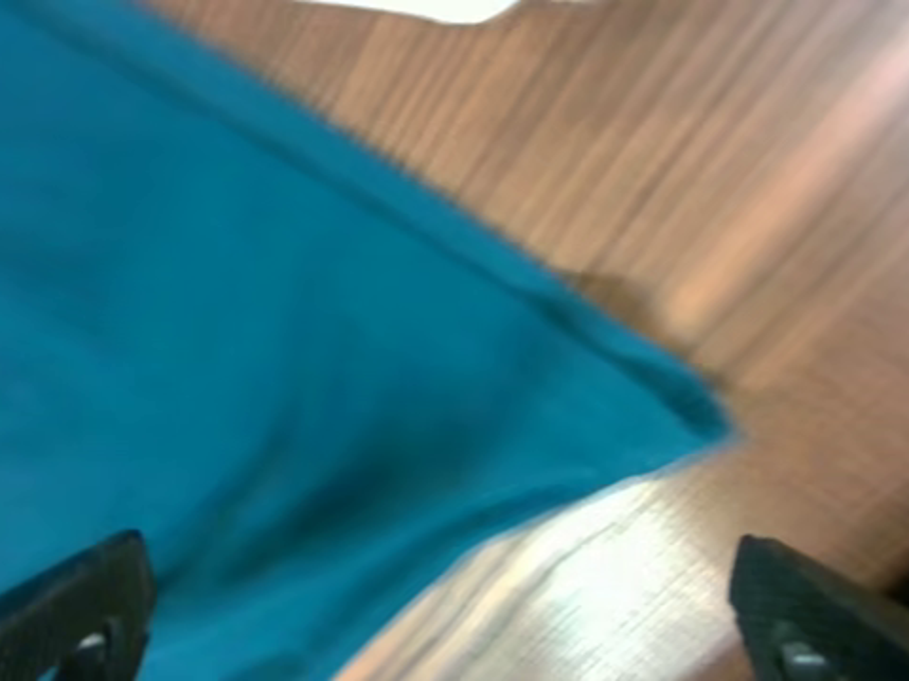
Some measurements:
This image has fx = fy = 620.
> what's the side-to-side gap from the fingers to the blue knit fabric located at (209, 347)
84 millimetres to the left
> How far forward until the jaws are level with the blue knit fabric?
117 millimetres
